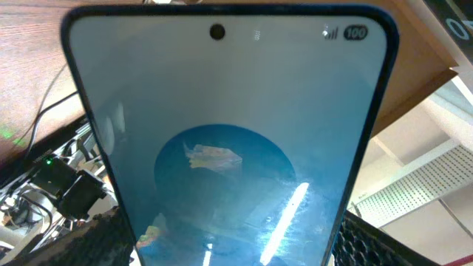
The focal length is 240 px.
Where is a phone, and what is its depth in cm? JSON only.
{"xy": [232, 91], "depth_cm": 6.5}
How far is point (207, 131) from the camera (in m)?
0.07
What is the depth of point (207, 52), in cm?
6.1
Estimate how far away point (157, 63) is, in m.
0.06
